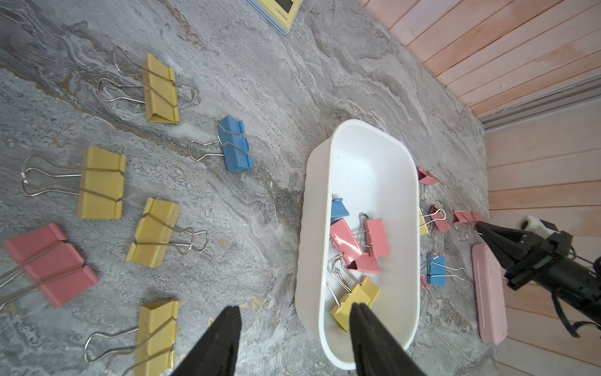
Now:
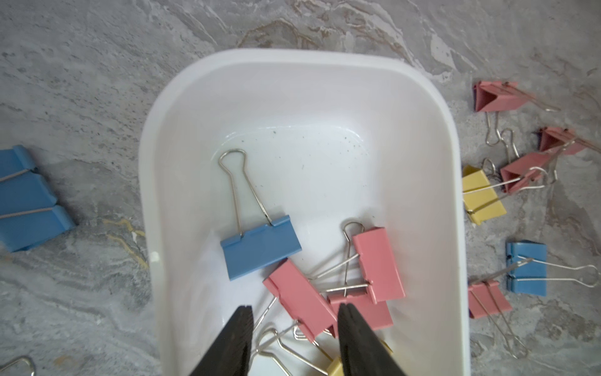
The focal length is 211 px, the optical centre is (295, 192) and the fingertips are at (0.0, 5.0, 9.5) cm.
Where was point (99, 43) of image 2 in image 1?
[278, 90]
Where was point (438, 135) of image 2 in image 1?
[411, 181]
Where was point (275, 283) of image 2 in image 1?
[334, 230]
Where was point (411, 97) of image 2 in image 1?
[403, 158]
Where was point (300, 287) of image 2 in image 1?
[346, 234]
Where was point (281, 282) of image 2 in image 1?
[337, 230]
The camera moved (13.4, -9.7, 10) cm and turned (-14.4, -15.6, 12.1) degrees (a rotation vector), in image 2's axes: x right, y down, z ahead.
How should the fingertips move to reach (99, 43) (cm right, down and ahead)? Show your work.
In image 1: (278, 90)
Lens distortion: small
Corrected for the turn = (278, 90) rotated by (14.4, 15.6, -12.1) degrees = (307, 15)
Shift in x = 307 − 99 = 208 px
Pixels from centre = 307 − 295 = 12 px
Depth = (focal length × move right − pixels from centre × move ahead) ÷ shift = (211 × 13.4 − 12 × 10) ÷ 208 = (2827.4 − 120) ÷ 208 = 2707.4 ÷ 208 = 13.0 cm
Right of the camera ≈ -12.1 cm
Down from the camera ≈ -8.7 cm
Offset = (right, down, depth) − fingertips = (-12.1, -8.7, 13.0) − (0.0, 5.0, 9.5) = (-12.1, -13.7, 3.5) cm
Between the fingers? no
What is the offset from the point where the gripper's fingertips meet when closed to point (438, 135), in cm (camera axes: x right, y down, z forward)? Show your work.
In image 1: (411, 181)
Lens distortion: small
Corrected for the turn = (411, 181) rotated by (14.4, 15.6, -12.1) degrees = (501, 77)
Shift in x = 501 − 438 = 63 px
Pixels from centre = 501 − 295 = 206 px
Depth = (focal length × move right − pixels from centre × move ahead) ÷ shift = (211 × 13.4 − 206 × 10) ÷ 63 = (2827.4 − 2060) ÷ 63 = 767.4 ÷ 63 = 12.2 cm
Right of the camera ≈ 8.3 cm
Down from the camera ≈ -3.1 cm
Offset = (right, down, depth) − fingertips = (8.3, -3.1, 12.2) − (0.0, 5.0, 9.5) = (8.3, -8.1, 2.7) cm
Between the fingers? no
